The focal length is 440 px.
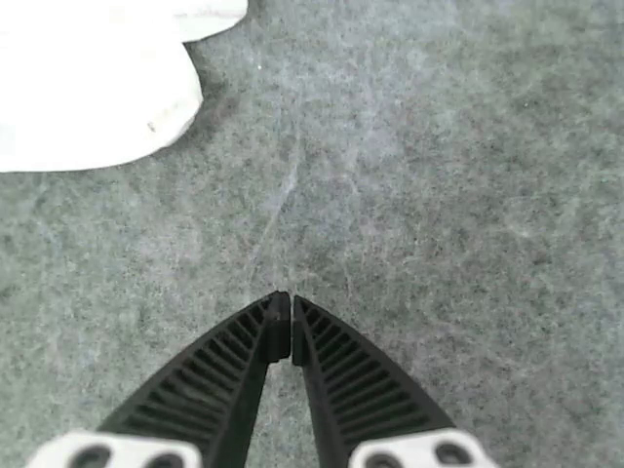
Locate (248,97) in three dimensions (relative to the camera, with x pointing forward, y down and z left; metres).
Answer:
(0.146, -0.045, 0.024)

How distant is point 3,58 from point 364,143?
12.5 cm

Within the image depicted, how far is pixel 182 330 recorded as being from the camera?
5.50 inches

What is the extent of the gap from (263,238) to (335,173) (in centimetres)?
3.1

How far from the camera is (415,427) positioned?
0.079 metres

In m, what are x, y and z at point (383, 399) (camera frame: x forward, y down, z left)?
(0.086, 0.032, -0.012)

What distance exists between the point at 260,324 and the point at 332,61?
89mm

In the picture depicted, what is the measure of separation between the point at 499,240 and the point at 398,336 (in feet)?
0.143

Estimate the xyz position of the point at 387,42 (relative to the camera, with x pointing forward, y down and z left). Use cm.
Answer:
(14.5, -6.3, -2.2)

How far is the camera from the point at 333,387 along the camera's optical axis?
9.1cm

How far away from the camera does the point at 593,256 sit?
0.135m

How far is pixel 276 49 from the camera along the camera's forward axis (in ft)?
0.483

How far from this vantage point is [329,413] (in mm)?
82

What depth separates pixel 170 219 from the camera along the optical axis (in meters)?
0.143

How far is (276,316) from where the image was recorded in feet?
0.380

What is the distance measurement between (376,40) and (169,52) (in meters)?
0.068

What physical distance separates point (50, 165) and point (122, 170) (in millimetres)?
22

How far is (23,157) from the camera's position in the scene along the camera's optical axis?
0.466 feet
